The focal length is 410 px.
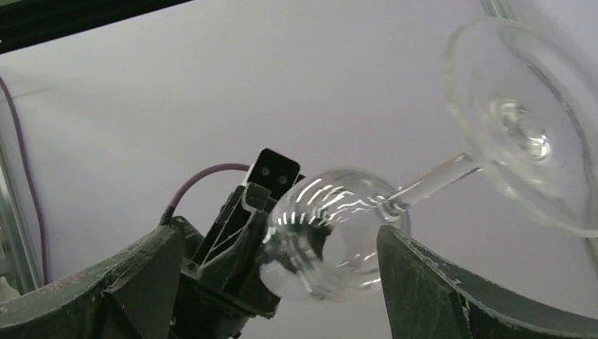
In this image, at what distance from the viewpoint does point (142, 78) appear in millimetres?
779

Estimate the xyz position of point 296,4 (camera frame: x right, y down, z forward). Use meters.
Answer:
(-0.005, -0.332, 0.828)

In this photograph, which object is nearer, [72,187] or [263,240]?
[263,240]

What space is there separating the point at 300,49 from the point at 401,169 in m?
0.307

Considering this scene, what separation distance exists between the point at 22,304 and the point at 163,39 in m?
0.798

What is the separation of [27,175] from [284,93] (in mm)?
500

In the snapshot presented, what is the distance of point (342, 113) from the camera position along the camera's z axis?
803 millimetres

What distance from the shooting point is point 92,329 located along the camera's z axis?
78 mm

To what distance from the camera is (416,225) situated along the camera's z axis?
2.586 ft

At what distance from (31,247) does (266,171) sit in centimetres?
57.1

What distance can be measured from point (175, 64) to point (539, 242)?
792mm

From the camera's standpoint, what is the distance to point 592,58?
27.74 inches

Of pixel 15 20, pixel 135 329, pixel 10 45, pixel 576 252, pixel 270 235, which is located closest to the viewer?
pixel 135 329

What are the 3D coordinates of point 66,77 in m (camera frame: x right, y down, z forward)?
(-0.444, -0.176, 0.767)

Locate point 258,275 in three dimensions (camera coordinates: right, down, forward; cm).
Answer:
(-2.7, 7.0, 26.8)

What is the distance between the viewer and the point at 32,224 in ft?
2.352

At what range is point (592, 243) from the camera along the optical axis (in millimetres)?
805

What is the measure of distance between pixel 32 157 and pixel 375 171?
642 mm

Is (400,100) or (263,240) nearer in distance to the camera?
(263,240)

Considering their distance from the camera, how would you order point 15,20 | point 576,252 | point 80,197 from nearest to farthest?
1. point 80,197
2. point 576,252
3. point 15,20

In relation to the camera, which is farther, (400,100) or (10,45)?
(10,45)

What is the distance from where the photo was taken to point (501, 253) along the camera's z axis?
2.616ft

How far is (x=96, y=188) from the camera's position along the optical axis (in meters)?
0.740
